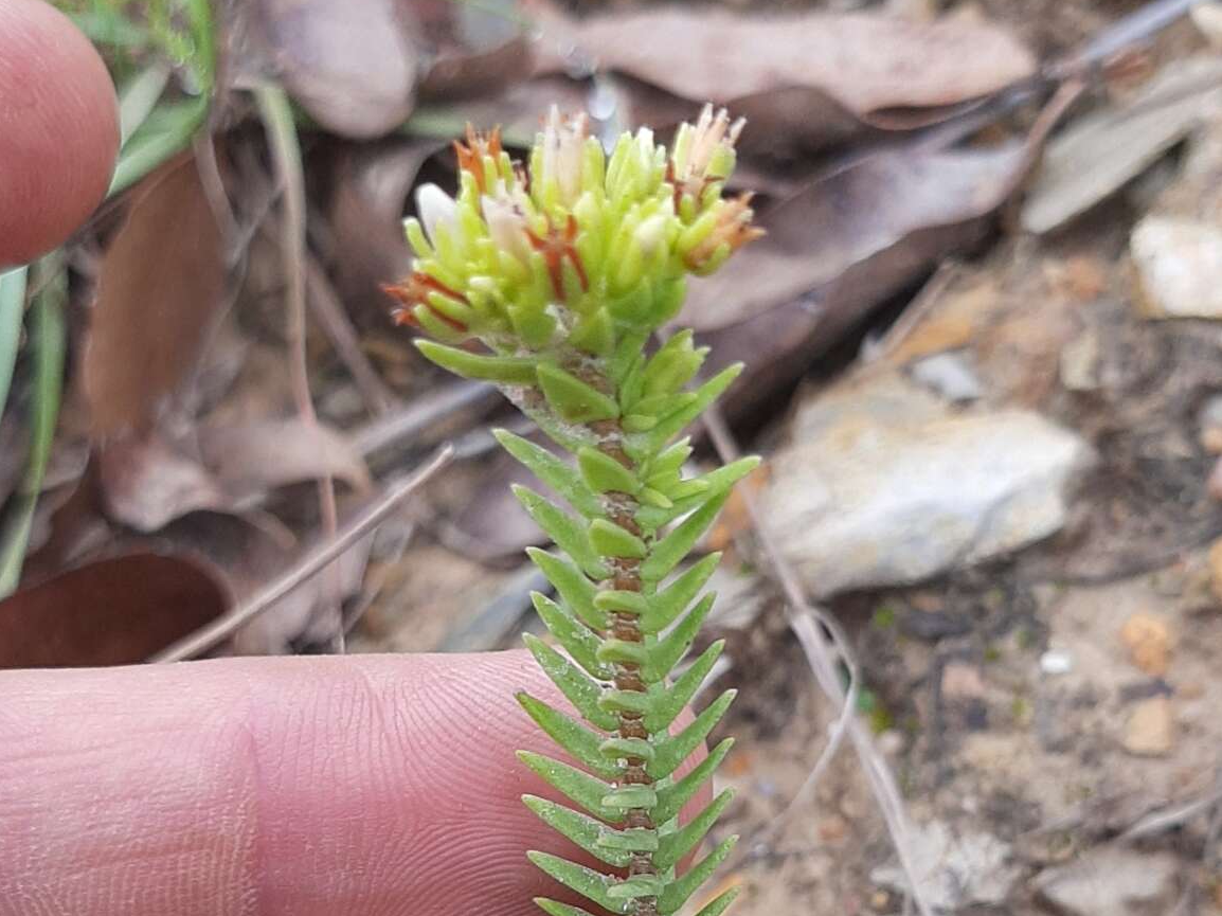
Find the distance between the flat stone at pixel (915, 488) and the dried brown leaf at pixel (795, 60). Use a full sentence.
Measured point to point, the flat stone at pixel (915, 488) and the dried brown leaf at pixel (795, 60) are 3.8cm apart.
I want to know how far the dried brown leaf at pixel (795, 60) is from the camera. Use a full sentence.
The dried brown leaf at pixel (795, 60) has a depth from the camera of 15.6cm.
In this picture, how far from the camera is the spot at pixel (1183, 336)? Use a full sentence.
The spot at pixel (1183, 336) sits 13.9cm from the camera.
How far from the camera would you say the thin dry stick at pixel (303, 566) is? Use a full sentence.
Along the camera's viewing axis, the thin dry stick at pixel (303, 566) is 15.0cm out.
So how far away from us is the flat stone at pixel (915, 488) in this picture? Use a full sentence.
Relative to the camera, the flat stone at pixel (915, 488) sits at a depth of 14.0cm.
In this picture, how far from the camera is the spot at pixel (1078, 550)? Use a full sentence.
The distance between the lens and the spot at pixel (1078, 550) is 13.8cm.
